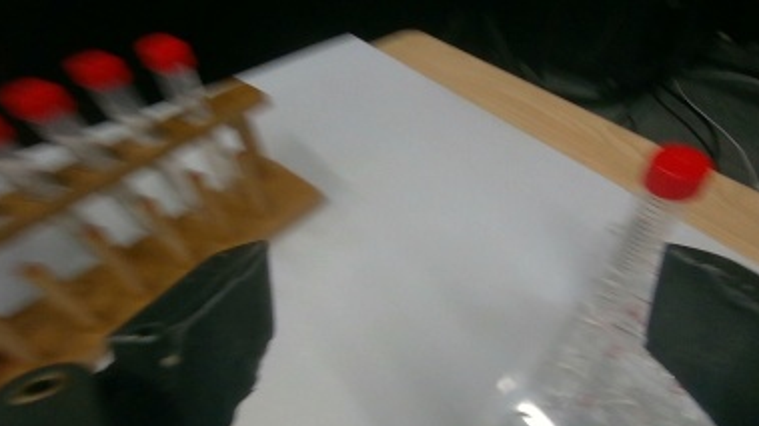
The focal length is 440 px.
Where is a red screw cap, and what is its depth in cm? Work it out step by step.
Pixel: (97, 69)
Endpoints: (97, 51), (97, 89)
Size in pixels = 89 - 51 = 38 px
True size ≈ 2.1 cm
Depth = focal length * true size / size in pixels = 440 * 2.1 / 38 = 24.3 cm
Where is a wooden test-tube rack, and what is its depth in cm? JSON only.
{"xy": [55, 333], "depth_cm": 25.5}
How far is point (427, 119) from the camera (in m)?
0.41
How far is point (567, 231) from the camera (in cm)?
30.5
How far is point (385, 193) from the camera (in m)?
0.34
